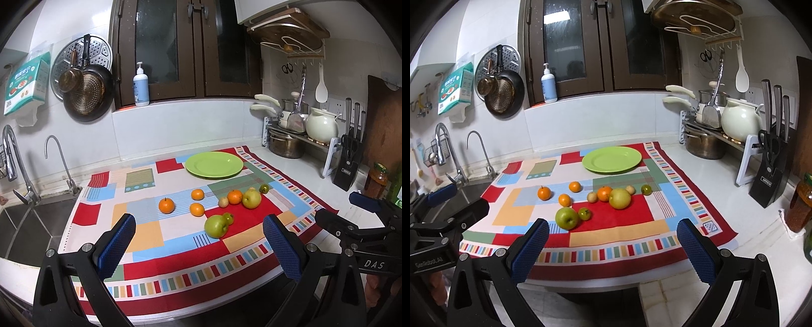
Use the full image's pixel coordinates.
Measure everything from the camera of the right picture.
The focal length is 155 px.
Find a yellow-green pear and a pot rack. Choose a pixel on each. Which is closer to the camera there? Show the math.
Yellow-green pear: pixel (620, 198), depth: about 34.0 cm
Pot rack: pixel (711, 130), depth: about 47.0 cm
Comparison: 34.0 < 47.0
Answer: yellow-green pear
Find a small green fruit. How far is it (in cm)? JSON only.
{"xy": [584, 214], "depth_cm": 32.8}
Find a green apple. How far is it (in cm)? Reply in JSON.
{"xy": [566, 217], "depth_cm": 29.7}
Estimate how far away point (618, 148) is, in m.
0.659
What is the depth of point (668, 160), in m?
0.569
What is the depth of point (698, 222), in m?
0.296
